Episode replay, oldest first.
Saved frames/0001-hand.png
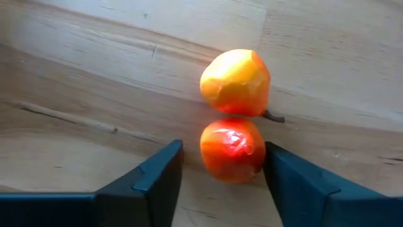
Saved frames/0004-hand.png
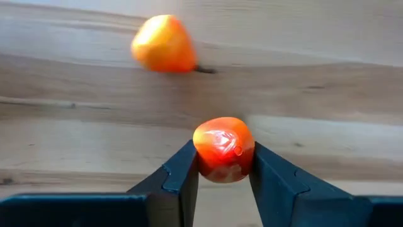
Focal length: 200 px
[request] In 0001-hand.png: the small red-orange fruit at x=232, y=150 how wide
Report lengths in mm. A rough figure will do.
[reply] I'd say 27 millimetres.
